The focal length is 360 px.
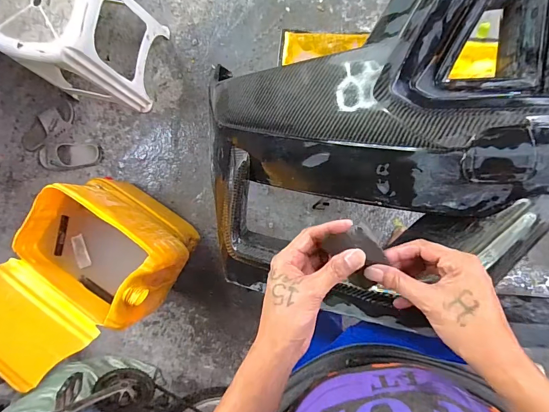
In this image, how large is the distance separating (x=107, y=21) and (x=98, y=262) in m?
0.97

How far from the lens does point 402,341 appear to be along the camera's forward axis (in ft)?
1.61

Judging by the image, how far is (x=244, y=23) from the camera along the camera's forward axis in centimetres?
133.4

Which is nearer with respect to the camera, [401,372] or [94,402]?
[401,372]

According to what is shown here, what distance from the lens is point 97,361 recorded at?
136.9 cm

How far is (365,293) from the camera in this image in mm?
524

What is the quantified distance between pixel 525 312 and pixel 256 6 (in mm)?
1315

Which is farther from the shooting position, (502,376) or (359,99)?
(359,99)

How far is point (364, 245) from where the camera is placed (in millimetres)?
369

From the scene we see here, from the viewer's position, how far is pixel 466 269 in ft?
1.09

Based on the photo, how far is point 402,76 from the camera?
45.7cm

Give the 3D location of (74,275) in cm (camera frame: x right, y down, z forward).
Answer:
(-58.6, 19.8, 104.7)

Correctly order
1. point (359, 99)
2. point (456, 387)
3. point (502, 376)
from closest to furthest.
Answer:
1. point (502, 376)
2. point (456, 387)
3. point (359, 99)

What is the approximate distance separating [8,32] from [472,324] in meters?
1.25

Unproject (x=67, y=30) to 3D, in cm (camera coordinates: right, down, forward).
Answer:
(-59.0, -50.1, 96.3)

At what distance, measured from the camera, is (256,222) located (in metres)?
1.33

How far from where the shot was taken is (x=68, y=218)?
105.1 cm

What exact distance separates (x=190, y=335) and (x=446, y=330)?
1197 millimetres

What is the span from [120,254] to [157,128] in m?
0.55

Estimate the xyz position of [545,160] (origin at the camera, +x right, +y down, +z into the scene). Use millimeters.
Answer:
(293, -51, 392)

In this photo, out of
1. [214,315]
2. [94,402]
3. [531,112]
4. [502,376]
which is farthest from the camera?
[214,315]

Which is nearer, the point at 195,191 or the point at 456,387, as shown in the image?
the point at 456,387

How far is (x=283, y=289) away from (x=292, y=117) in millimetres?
304
